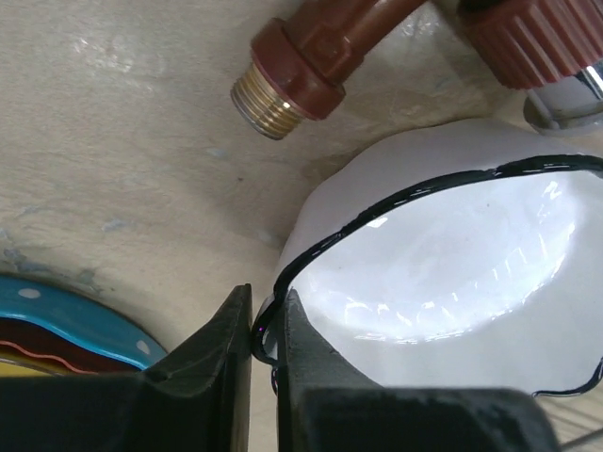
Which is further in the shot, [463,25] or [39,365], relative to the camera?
[39,365]

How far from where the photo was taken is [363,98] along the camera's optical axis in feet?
0.413

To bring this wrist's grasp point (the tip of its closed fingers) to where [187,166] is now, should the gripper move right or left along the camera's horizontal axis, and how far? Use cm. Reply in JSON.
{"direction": "left", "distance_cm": 2.7}

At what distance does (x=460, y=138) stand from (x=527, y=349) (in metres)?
0.104

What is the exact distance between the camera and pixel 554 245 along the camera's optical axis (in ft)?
0.520

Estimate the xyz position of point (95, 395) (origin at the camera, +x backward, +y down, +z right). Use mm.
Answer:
(-34, 14, -17)

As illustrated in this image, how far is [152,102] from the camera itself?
0.122m

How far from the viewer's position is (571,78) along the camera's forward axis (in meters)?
0.091

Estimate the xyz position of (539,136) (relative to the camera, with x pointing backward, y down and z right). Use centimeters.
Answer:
(-11.2, -2.4, 6.5)

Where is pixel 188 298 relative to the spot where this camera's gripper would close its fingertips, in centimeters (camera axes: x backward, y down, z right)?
(-3.6, 0.8, -3.9)

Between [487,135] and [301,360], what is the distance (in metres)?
0.083

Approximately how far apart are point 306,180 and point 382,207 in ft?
0.158

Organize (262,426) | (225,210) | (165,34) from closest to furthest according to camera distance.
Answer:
(165,34)
(225,210)
(262,426)

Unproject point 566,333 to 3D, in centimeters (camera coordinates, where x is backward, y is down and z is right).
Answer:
(-16.2, 4.2, 10.4)

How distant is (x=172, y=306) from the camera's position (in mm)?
188

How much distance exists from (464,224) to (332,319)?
0.070 m

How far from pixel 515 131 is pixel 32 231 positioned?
0.172m

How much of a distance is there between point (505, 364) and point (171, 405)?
16.8 cm

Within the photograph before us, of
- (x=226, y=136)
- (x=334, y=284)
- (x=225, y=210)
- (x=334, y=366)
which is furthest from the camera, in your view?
(x=334, y=284)

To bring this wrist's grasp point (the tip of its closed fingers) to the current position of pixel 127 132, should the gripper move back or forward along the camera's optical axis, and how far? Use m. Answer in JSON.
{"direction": "back", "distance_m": 0.019}

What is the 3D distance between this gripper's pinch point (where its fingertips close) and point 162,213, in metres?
0.050

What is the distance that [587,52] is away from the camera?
8.7 centimetres

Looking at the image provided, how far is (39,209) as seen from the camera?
146 mm

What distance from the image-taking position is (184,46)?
112mm

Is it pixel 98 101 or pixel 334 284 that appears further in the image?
pixel 334 284

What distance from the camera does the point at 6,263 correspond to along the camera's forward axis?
16.3 cm
